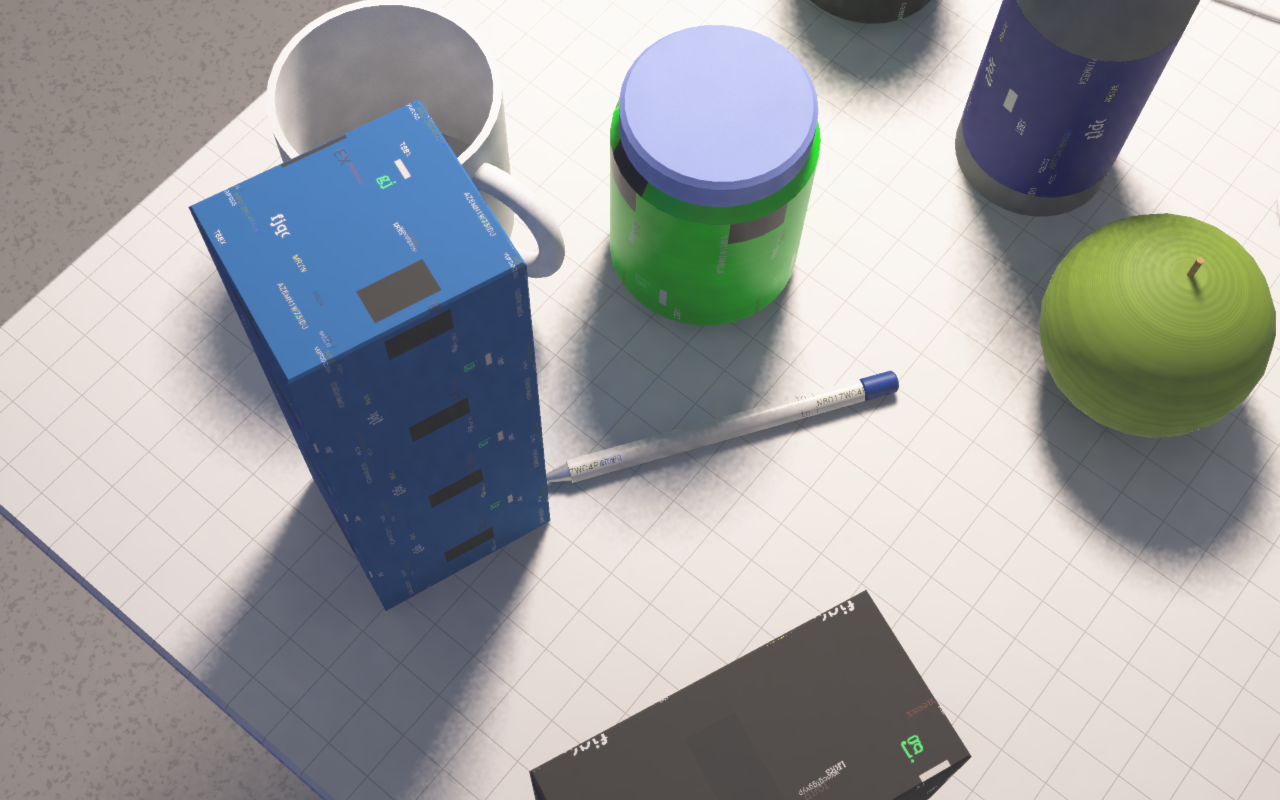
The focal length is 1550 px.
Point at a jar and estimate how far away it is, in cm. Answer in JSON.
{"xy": [711, 173], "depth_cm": 53.2}
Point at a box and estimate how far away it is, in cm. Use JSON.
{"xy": [392, 344], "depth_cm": 40.6}
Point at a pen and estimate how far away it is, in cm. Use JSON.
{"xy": [725, 428], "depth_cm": 59.4}
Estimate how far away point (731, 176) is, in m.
0.531
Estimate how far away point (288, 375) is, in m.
0.394
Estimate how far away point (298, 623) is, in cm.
56.8
